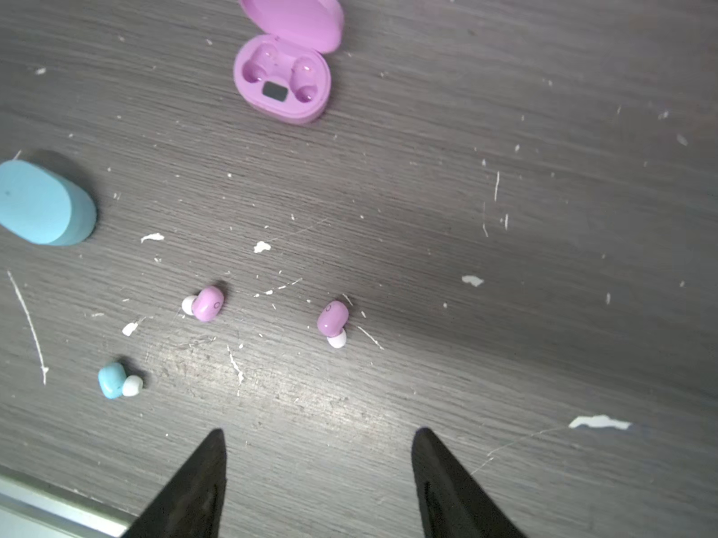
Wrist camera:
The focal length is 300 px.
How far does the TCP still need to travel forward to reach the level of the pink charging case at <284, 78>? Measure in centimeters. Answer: Looks like 14.4 centimeters.
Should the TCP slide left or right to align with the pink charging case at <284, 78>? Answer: For the pink charging case at <284, 78>, it's left.
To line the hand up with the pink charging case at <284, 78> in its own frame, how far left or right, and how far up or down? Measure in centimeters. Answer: Go 2.7 centimeters to the left and 10.4 centimeters up.
